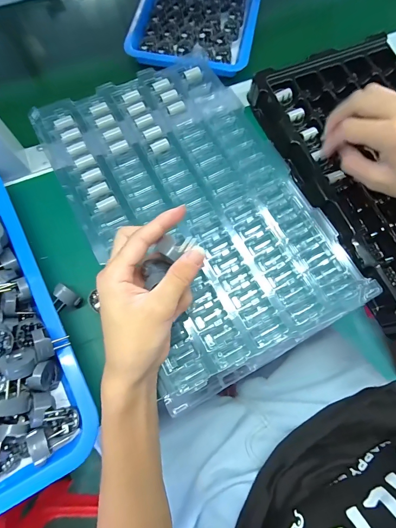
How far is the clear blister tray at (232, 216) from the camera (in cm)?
33.2
